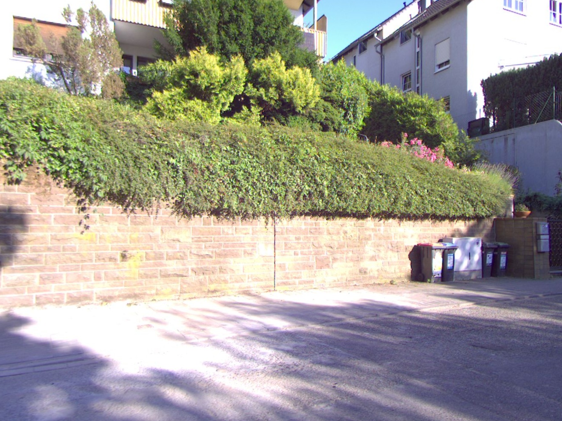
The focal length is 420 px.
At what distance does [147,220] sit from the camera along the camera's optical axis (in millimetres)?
7406

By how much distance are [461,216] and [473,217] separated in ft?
1.74

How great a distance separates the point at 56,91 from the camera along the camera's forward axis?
7320 mm

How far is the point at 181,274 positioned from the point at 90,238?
66.7 inches

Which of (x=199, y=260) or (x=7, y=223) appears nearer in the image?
(x=7, y=223)

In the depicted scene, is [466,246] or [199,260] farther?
[466,246]

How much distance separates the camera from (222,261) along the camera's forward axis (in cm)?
809

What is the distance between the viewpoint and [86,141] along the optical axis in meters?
6.76

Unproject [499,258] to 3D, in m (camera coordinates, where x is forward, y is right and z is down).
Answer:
(11.65, 6.00, 1.26)

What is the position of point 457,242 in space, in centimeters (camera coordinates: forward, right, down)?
(1102, 460, 80)

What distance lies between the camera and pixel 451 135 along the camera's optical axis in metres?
16.3

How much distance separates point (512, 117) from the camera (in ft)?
58.8

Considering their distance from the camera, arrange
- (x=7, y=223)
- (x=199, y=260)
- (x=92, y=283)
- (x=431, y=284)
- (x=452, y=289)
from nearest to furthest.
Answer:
(x=7, y=223), (x=92, y=283), (x=199, y=260), (x=452, y=289), (x=431, y=284)

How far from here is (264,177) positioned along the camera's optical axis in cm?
841

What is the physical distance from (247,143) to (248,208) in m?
1.26

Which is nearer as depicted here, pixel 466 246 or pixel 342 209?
pixel 342 209

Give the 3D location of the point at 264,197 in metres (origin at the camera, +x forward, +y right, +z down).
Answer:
(8.36, -0.32, -0.24)

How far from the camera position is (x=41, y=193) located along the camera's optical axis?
6.51 metres

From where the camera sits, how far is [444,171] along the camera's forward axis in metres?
11.2

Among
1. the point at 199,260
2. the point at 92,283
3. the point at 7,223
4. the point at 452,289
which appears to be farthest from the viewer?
the point at 452,289

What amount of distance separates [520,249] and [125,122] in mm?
10628

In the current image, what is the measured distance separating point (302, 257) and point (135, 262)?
3490mm

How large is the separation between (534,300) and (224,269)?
6.00 meters
